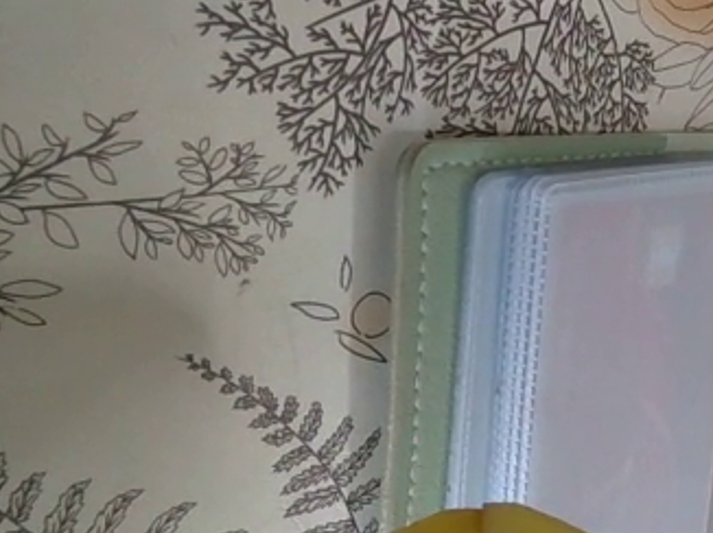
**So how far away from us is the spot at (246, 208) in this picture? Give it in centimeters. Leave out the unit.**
11.5

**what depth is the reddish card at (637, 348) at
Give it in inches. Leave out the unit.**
5.5

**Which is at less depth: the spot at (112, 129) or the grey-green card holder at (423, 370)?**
spot at (112, 129)

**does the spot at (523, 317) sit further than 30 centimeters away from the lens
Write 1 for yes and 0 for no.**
0

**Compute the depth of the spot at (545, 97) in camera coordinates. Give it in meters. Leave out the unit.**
0.135

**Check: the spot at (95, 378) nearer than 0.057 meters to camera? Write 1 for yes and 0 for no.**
0

